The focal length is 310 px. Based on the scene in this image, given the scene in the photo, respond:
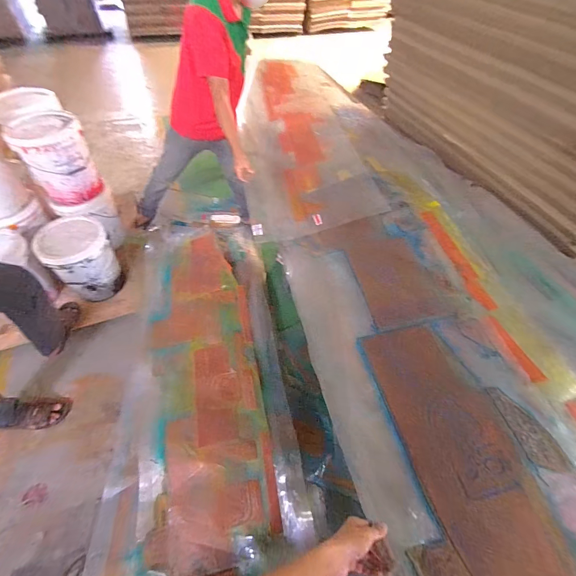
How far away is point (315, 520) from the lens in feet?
3.915

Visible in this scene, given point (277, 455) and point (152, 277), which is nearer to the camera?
point (277, 455)

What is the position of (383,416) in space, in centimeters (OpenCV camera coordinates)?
(22.5, 30.2, 72.4)

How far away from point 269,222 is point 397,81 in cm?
134.0

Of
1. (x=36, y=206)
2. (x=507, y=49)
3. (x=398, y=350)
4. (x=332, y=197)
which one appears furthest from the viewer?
(x=36, y=206)

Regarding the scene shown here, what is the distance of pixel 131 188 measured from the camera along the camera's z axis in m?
2.501

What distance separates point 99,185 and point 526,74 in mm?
2054

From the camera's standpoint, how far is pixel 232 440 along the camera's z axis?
46.13 inches

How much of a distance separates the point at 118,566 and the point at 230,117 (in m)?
1.717

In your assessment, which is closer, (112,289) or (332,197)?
(332,197)

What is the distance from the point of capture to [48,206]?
5.477ft

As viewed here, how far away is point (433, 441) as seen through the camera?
2.252ft

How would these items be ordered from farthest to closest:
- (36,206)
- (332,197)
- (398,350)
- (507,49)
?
(36,206)
(507,49)
(332,197)
(398,350)

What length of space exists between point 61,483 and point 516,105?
2467mm

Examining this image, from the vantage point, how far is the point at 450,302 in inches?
33.77

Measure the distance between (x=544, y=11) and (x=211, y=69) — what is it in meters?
1.316

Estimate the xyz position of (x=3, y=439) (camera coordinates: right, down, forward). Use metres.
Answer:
(-1.169, 0.622, 1.269)

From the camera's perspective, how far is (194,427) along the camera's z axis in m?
1.175

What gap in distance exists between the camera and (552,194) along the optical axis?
1.257m

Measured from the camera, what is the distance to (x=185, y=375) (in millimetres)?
1384

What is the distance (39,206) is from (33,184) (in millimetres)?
114

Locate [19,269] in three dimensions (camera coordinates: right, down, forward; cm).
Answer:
(-106.6, -7.2, 122.7)

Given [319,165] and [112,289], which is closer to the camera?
[319,165]
